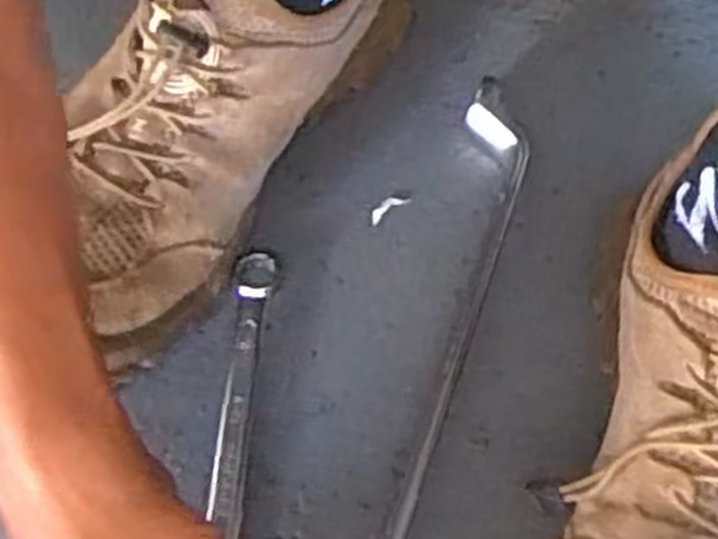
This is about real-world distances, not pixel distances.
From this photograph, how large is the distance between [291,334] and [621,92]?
21.7 cm

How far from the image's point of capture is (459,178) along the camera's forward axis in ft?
1.585

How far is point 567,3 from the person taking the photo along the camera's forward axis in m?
0.533

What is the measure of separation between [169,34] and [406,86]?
0.149 meters

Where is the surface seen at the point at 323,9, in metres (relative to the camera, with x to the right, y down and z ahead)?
(-0.015, -0.109, 0.410)

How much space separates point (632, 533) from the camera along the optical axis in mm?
335

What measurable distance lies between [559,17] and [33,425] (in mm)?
371

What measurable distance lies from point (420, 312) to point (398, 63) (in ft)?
0.458

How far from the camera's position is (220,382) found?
43.1 cm

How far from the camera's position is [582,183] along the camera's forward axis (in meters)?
0.482

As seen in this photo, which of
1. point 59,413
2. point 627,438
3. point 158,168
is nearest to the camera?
point 59,413

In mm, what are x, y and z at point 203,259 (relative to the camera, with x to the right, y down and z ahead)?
(-67, -4, 420)

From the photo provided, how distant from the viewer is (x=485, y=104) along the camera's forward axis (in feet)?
1.553

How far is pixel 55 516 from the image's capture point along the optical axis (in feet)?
0.898

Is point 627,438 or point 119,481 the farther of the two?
point 627,438

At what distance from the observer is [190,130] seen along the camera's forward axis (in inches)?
16.09

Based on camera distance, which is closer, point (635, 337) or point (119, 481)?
point (119, 481)

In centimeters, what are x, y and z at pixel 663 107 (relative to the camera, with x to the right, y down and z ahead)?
(15.6, -8.3, 50.6)

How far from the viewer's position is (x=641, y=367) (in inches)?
13.84

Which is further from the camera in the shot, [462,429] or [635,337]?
[462,429]

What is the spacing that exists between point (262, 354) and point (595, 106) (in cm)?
21.7

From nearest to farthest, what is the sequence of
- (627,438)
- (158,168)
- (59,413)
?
(59,413) < (627,438) < (158,168)

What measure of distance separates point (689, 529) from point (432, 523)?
113mm
